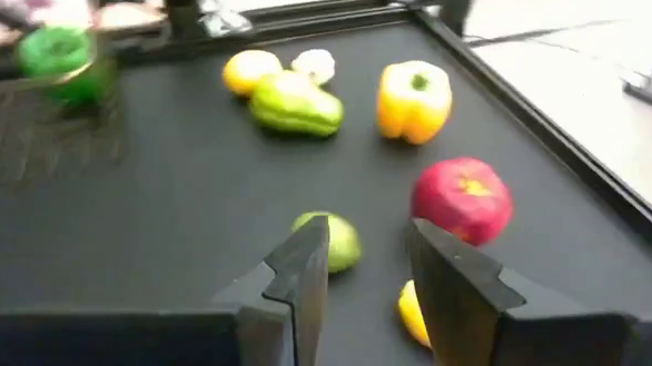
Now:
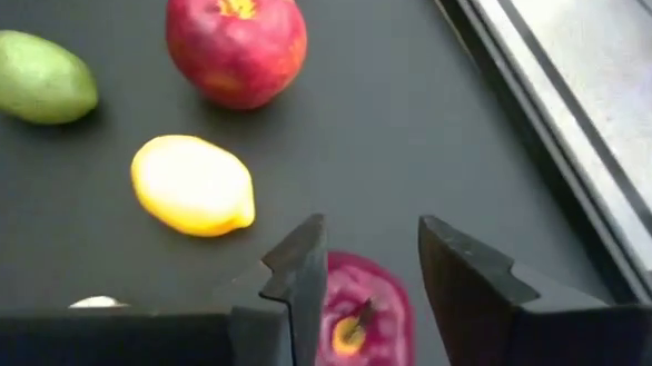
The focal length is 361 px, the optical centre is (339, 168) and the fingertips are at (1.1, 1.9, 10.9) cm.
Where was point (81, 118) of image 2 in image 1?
[347, 267]
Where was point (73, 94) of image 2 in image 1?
[349, 253]
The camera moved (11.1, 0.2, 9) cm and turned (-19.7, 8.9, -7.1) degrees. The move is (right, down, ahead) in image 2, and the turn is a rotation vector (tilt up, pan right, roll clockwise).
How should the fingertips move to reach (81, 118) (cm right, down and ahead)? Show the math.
In image 1: (347, 267)
Lens distortion: small
Corrected for the turn = (347, 267) rotated by (19.7, -8.9, 7.1) degrees = (286, 138)
Disparity in x = 286 - 81 = 205 px
Pixels from centre = 286 - 339 = -53 px
Depth = (focal length · move right - pixels from centre · move ahead) / disparity = (361 · 11.1 - (-53) · 9) / 205 = (4007.1 - (-477)) / 205 = 4484.1 / 205 = 21.9 cm
Right of the camera ≈ -15.8 cm
Down from the camera ≈ -3.1 cm
From the fingertips = (right, down, depth) - fingertips = (-15.8, -3.1, 21.9) - (1.1, 1.9, 10.9) = (-16.9, -5.0, 11.0) cm
If I closed now, would that point be between the fingertips? no
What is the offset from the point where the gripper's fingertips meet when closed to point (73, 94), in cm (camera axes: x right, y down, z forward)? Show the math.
In image 1: (349, 253)
Lens distortion: small
Corrected for the turn = (349, 253) rotated by (19.7, -8.9, 7.1) degrees = (290, 125)
Disparity in x = 290 - 73 = 217 px
Pixels from centre = 290 - 339 = -49 px
Depth = (focal length · move right - pixels from centre · move ahead) / disparity = (361 · 11.1 - (-49) · 9) / 217 = (4007.1 - (-441)) / 217 = 4448.1 / 217 = 20.5 cm
Right of the camera ≈ -15.3 cm
Down from the camera ≈ -4.3 cm
From the fingertips = (right, down, depth) - fingertips = (-15.3, -4.3, 20.5) - (1.1, 1.9, 10.9) = (-16.4, -6.2, 9.6) cm
If I closed now, would that point be between the fingertips? no
